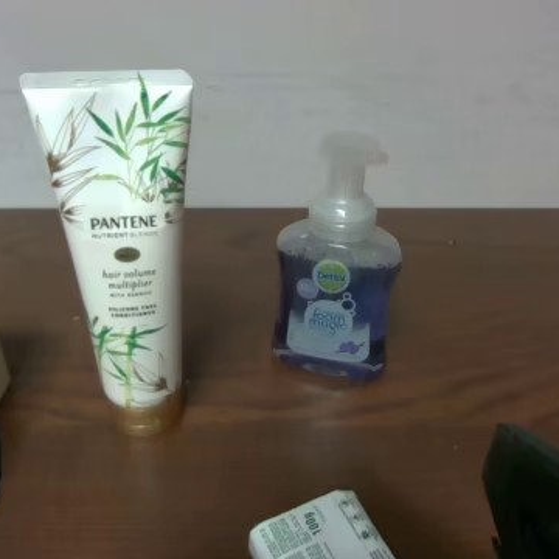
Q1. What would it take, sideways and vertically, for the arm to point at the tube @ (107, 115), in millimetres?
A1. 59 mm left; 43 mm up

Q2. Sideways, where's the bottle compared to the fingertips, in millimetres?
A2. 62 mm right

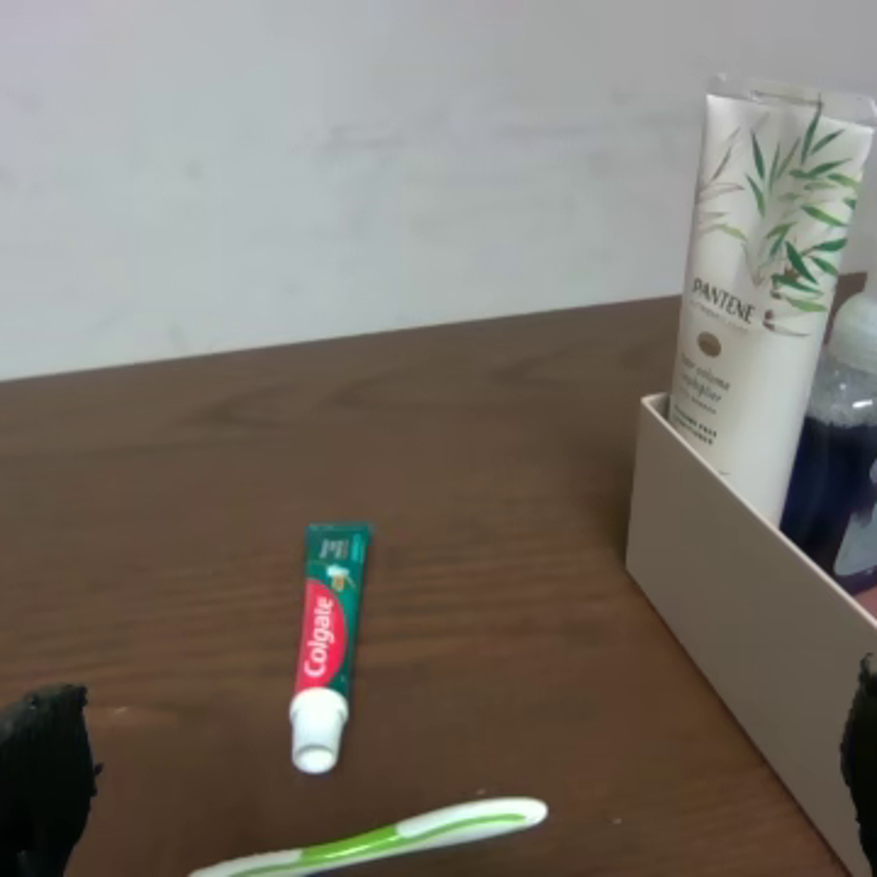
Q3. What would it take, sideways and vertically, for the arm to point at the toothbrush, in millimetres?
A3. 8 mm right; 153 mm down

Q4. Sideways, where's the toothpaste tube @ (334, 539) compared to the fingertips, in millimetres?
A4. 58 mm left

